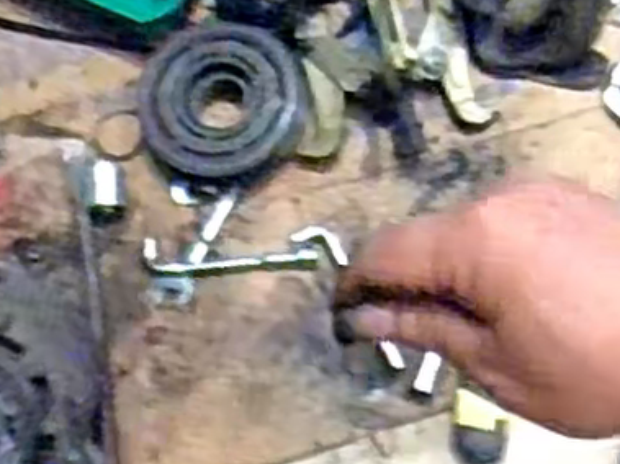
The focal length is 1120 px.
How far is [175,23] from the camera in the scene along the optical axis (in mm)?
813

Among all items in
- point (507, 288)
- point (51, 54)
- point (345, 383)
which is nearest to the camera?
point (507, 288)

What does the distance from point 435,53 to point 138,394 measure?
311mm

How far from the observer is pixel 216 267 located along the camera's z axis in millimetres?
783

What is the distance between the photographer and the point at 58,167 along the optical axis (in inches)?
32.32

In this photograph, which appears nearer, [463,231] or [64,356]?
[463,231]

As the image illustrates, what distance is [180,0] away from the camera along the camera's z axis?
0.809m

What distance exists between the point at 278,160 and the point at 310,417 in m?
0.177

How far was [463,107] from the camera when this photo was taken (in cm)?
78.0

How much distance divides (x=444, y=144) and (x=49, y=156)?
283 millimetres

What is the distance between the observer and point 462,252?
0.328m

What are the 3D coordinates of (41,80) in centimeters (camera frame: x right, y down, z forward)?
(-19.3, -11.0, 82.5)

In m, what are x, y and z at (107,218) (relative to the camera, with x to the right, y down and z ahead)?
(-0.142, -0.010, 0.802)

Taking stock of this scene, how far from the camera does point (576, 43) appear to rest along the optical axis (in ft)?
2.509

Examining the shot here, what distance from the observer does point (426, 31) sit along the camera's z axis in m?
0.785

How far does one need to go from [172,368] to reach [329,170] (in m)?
0.173

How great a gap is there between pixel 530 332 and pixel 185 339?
479 millimetres

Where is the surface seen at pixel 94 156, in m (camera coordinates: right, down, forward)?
(-0.151, -0.054, 0.799)

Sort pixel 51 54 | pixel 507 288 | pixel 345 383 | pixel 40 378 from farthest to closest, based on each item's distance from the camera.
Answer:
pixel 51 54, pixel 345 383, pixel 40 378, pixel 507 288

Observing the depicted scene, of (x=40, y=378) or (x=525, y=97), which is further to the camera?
(x=525, y=97)

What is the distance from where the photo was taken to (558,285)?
1.037 feet

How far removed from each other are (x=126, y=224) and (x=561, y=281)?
0.532 m

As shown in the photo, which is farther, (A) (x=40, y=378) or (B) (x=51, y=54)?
(B) (x=51, y=54)
